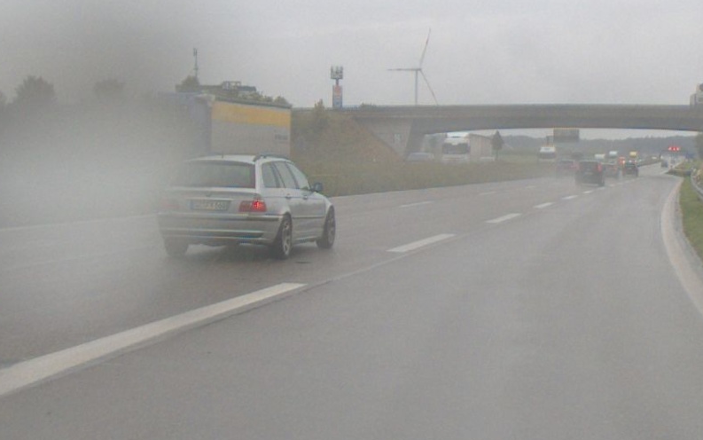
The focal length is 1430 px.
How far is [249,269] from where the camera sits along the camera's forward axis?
18.4 m

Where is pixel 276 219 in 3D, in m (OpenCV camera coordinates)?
(-1.05, -0.02, 20.34)

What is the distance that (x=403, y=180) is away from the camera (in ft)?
218

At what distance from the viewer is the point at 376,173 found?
6082cm

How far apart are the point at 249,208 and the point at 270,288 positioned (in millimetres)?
3193

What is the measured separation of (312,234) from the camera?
2186 centimetres

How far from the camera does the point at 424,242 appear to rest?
2473 centimetres

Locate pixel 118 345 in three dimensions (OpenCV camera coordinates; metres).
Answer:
(-1.75, 0.90, 10.97)

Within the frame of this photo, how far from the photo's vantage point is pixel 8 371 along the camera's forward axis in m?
9.56

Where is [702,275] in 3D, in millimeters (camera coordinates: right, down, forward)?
(4831, 731, 19507)

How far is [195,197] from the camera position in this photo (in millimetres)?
18379

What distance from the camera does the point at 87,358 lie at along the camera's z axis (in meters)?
10.4

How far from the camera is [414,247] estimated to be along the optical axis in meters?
23.4
